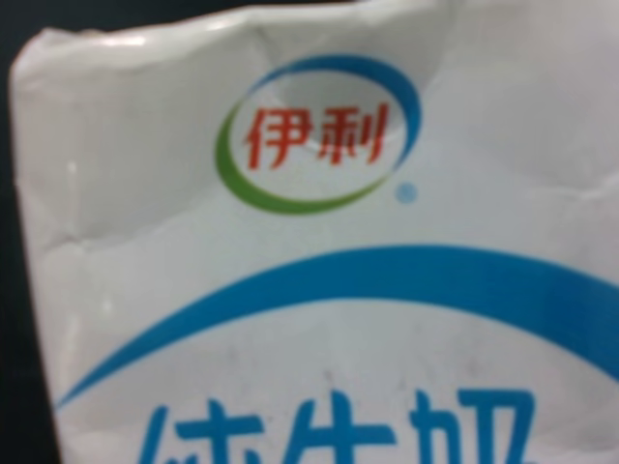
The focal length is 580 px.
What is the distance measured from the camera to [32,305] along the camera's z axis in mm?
357

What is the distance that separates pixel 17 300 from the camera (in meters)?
0.356

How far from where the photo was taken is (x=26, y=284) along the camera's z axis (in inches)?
14.20

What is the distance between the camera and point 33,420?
33.2cm

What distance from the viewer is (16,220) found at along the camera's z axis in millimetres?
373
